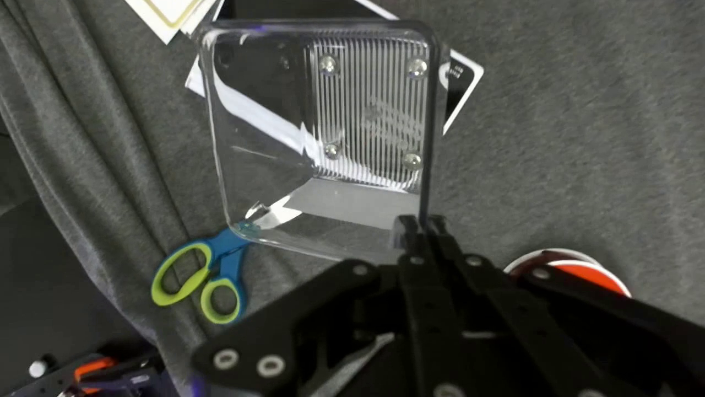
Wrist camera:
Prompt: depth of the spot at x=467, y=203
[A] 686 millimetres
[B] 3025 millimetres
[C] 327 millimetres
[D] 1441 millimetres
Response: [C]

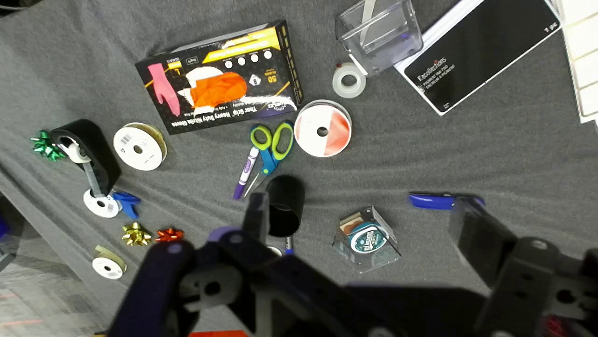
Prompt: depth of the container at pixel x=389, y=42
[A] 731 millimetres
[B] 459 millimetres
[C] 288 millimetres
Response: [B]

